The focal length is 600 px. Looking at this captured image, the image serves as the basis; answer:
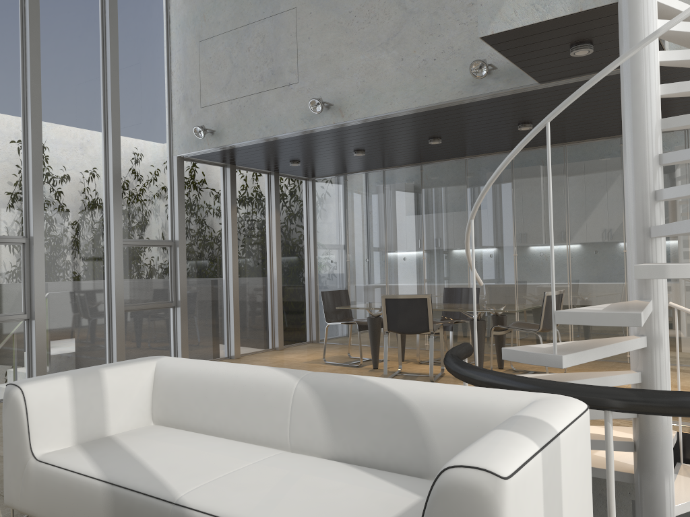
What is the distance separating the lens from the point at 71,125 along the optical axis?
652 centimetres

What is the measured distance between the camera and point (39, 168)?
6.10m

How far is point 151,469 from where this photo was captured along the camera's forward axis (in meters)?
2.55

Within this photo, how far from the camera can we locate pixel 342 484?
2298 millimetres

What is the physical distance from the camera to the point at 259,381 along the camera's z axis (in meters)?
2.98

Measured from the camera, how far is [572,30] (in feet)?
12.5

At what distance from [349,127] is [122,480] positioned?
180 inches

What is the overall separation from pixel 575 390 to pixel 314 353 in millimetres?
6252

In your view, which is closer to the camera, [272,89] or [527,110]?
[527,110]

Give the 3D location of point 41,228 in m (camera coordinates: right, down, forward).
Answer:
(-3.10, -0.31, 6.10)

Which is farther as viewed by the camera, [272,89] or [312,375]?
[272,89]

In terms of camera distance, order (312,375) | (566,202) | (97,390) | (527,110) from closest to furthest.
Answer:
(312,375) < (97,390) < (527,110) < (566,202)

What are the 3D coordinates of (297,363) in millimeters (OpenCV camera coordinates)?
(-615, 1357, 7741)

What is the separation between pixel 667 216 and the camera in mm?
6835

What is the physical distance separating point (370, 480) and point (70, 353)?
5.11 metres

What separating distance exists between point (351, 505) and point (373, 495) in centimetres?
12

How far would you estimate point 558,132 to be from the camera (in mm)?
6795

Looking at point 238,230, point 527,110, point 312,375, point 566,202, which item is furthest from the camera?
point 238,230

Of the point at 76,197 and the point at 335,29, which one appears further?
the point at 76,197

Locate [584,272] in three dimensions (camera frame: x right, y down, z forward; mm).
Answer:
(2951, 178, 7362)

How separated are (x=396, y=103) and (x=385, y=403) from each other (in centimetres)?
381

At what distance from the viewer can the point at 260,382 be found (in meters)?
2.97

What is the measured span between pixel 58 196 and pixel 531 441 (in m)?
5.98
